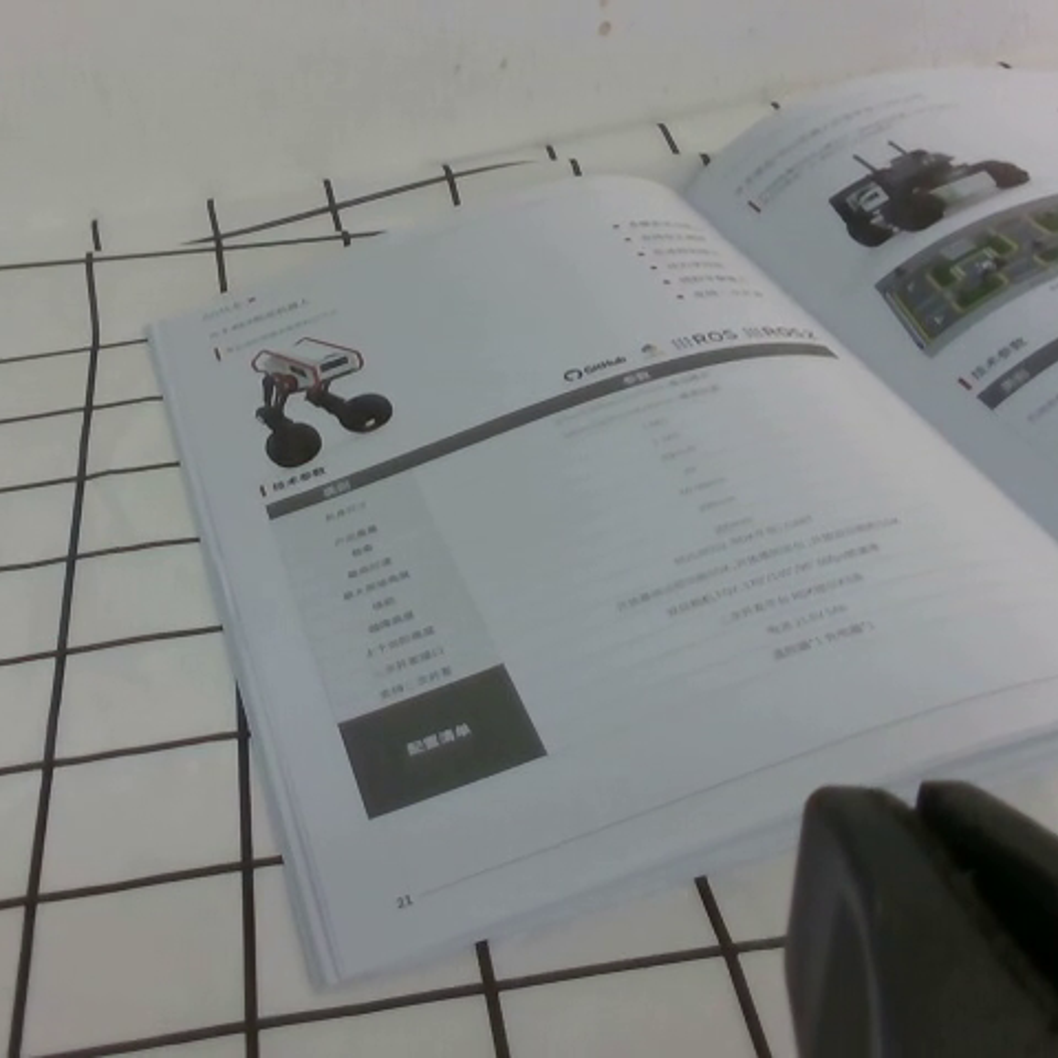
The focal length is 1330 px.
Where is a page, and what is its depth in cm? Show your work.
Position in the image: (596, 567)
Edges: (232, 652), (924, 428)
Apparent size = √((924 − 232)² + (652 − 428)²) = 727 px
True size ≈ 21.0 cm
Depth = focal length × true size / apparent size = 1330 × 21.0 / 727 = 38.4 cm
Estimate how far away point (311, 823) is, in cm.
31.0
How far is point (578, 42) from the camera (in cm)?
54.0
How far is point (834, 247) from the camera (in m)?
0.469
